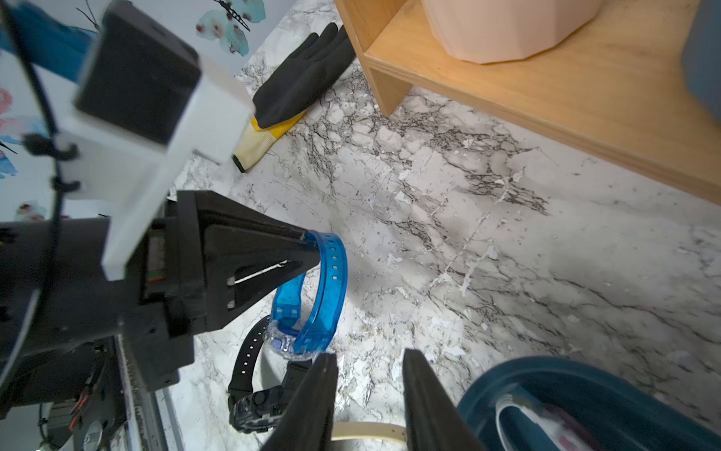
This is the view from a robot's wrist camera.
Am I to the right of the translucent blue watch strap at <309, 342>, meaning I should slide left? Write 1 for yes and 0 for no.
1
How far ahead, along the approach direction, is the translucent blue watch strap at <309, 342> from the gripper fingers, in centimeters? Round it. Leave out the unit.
4
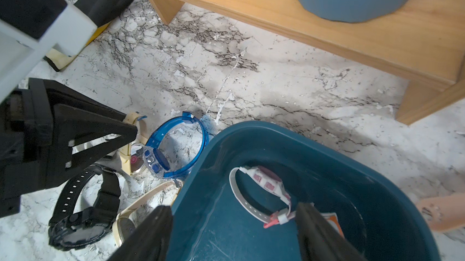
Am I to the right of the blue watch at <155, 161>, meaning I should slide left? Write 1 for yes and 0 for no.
1
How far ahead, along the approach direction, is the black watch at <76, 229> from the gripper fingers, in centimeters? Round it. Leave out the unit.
5
